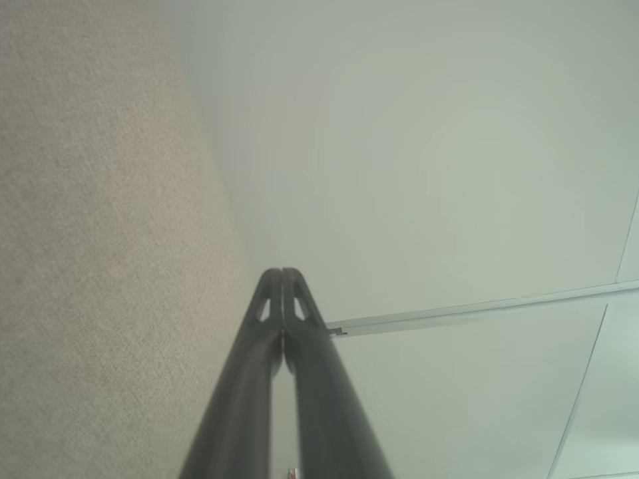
Prompt: How far off is the point at 234,297 from whoever took this picture?
A: 402 mm B: 804 mm
Response: A

Prompt: What's the distance to the point at 144,463 from the camera position?
A: 115 mm B: 195 mm C: 68 mm D: 40 mm
Response: B

Prompt: If I'm looking through this camera, how far away is the point at 423,119?
A: 220 mm B: 406 mm C: 1379 mm D: 748 mm
Response: D

Prompt: Check whether the distance from the camera to the point at 478,382 is below 500 mm.
A: Yes B: No
Response: B

Prompt: Tell me the distance from the camera to the point at 139,157.
A: 249 mm B: 499 mm C: 125 mm
Response: A

Prompt: What is the depth value of the point at 422,60?
A: 441 mm B: 280 mm C: 694 mm
Response: C

Prompt: Camera distance of the point at 200,38?
A: 1110 mm B: 1841 mm C: 669 mm
Response: C

Prompt: Give me the direct distance from the point at 200,38 to the point at 234,297.
A: 582 mm B: 327 mm
Response: A

